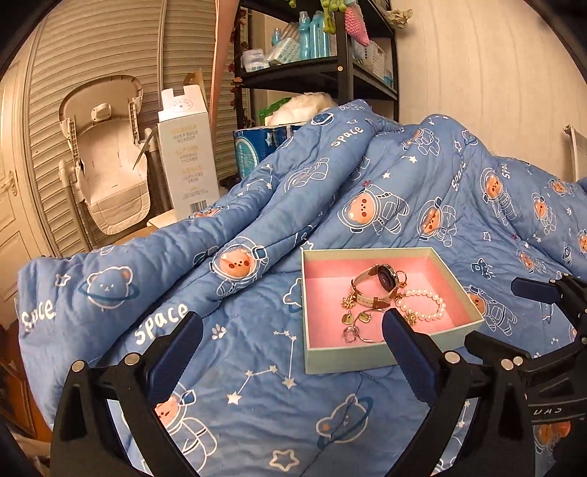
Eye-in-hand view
[request] Depth estimate for the tall white carton located at (x=187, y=165), please. Report lengths in inches. Round it.
[reply] 17 in
[request] From where the camera is, is the point at (x=356, y=73) the more distant one compared to the point at (x=121, y=175)?
[reply] No
[request] Tell me the distance from the viewpoint to the point at (x=467, y=235). Report lengths in inches. Round it.
[reply] 14 in
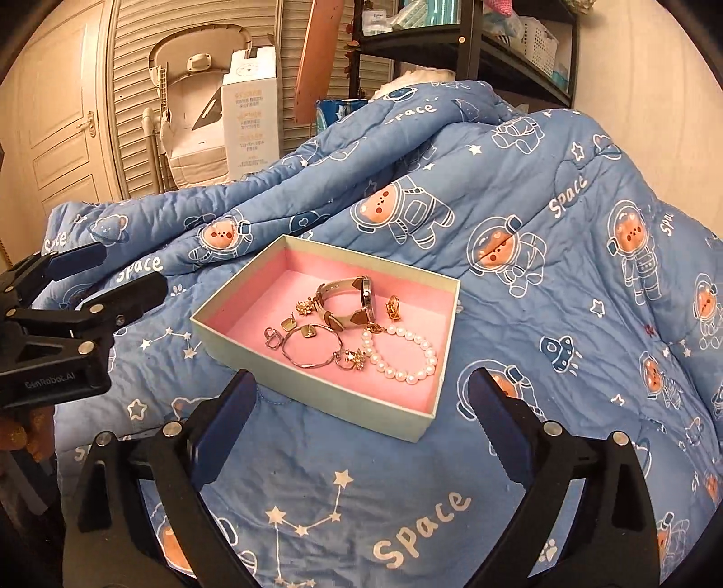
[request] Depth estimate for the blue quilt located at (x=542, y=226), please. Report lengths in inches. Round it.
[reply] 11 in
[request] From where the camera is, is the point at (x=468, y=433) the more distant one compared to the watch located at (x=348, y=301)?
[reply] No
[request] Tell me the distance from the viewpoint to the point at (x=555, y=332). Report lengths in inches. Round it.
[reply] 10 in
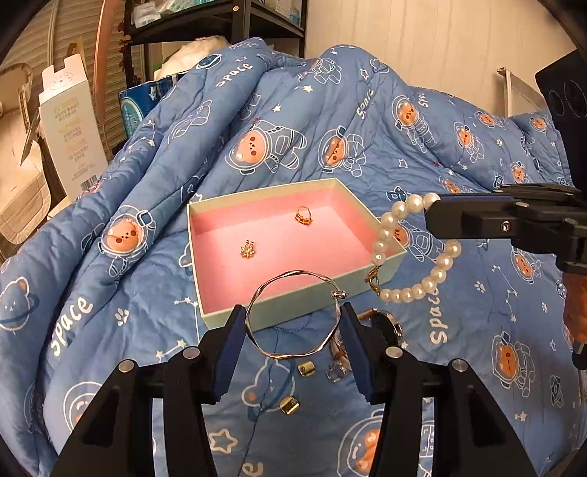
[request] Depth estimate for the gold star-shaped earring located at (x=248, y=250), please. Report lengths in inches. Round it.
[reply] 10 in
[request] From where the camera is, is the point at (x=159, y=414) the more distant one compared to the point at (x=252, y=223)?
[reply] No
[request] Tell me the distance from the viewpoint to the point at (x=266, y=375). Report lengths in inches. Round it.
[reply] 7 in
